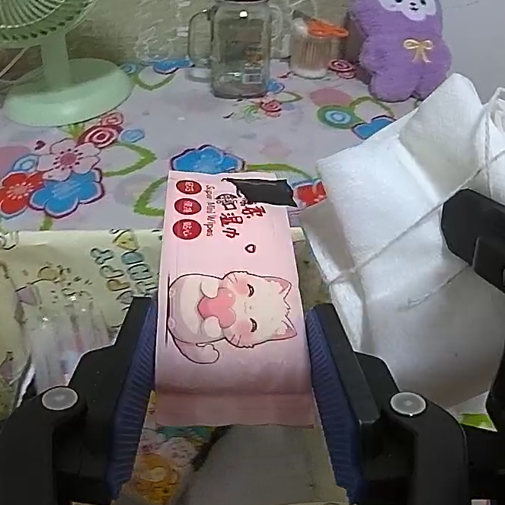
Q1. To lose sight of the white cloth at column 412, row 306 as quickly as possible by panning, which way should the camera go, right or left?
A1. Left

Q2. If the robot turned its wrist camera as little as possible so that the white cloth at column 412, row 306 ended up dead centre, would it turn left or right?
A2. Right

